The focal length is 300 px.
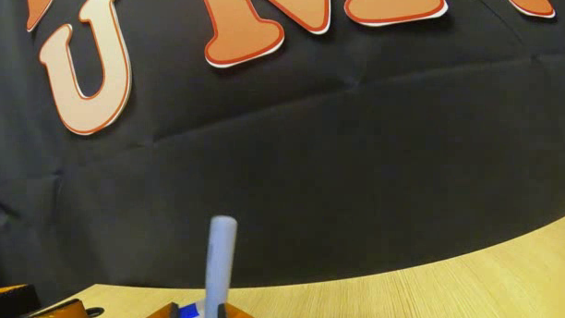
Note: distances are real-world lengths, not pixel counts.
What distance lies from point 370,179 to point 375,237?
0.306ft

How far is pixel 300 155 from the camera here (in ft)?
1.321

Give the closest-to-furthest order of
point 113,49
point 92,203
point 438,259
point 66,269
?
point 438,259 → point 113,49 → point 92,203 → point 66,269

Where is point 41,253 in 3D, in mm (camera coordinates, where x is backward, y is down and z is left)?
(-573, 297, 644)

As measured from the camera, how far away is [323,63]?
1.216 feet

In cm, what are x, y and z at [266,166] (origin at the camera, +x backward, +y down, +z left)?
(-41.6, 1.2, 2.2)

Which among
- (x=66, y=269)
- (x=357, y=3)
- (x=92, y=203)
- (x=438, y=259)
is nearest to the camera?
(x=357, y=3)

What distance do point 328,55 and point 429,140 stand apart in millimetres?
178

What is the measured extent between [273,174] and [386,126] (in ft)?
0.566

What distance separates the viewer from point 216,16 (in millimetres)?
382

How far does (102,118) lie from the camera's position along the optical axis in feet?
1.530

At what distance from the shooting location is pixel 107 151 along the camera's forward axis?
477mm

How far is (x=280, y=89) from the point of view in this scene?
39.0 cm

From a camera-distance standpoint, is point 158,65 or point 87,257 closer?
point 158,65

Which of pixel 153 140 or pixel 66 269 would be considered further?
pixel 66 269

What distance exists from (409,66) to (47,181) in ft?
2.524

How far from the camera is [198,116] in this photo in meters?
0.423

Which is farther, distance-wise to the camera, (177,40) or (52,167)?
(52,167)

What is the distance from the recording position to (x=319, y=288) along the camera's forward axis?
0.399m

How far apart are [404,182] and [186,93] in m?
0.343

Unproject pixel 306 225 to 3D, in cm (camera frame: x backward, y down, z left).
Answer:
(-41.9, 10.5, -3.8)

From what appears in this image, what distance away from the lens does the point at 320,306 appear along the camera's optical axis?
346 mm

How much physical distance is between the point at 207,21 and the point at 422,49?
0.304m
